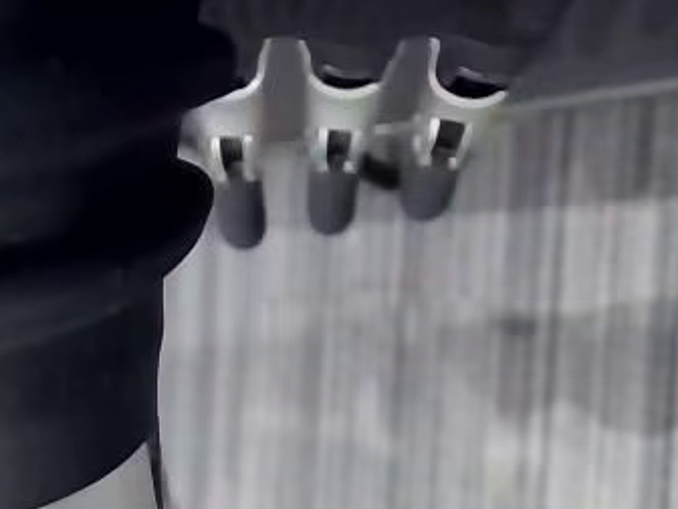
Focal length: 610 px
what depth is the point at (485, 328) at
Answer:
It's 646 millimetres away.
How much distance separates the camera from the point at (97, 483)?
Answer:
It's roughly 70 millimetres from the lens.
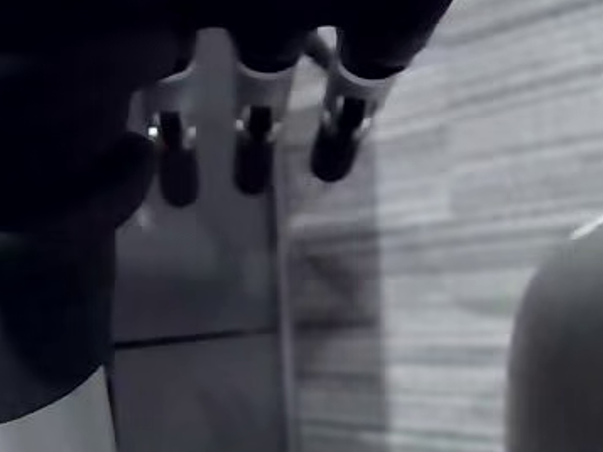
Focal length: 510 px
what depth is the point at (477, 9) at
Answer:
It's 586 millimetres away.
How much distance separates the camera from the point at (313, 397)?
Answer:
It's roughly 669 millimetres from the lens.
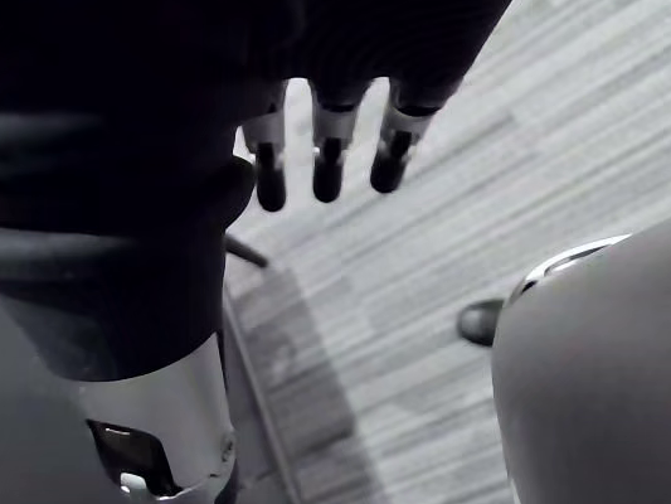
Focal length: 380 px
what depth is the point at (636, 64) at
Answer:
It's 506 millimetres away.
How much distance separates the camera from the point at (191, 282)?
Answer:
It's roughly 67 millimetres from the lens.
